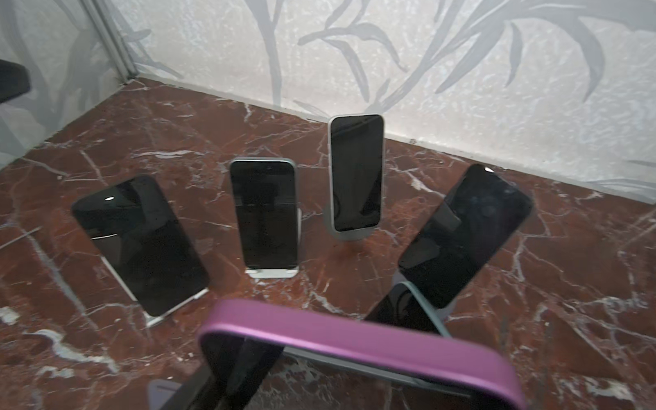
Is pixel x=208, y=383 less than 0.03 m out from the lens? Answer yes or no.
No
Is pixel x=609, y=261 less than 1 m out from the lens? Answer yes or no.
Yes
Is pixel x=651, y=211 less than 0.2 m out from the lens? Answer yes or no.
No
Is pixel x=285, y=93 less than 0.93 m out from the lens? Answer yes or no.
Yes
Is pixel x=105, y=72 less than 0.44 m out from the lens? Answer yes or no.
No
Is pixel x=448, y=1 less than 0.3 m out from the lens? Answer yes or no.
No
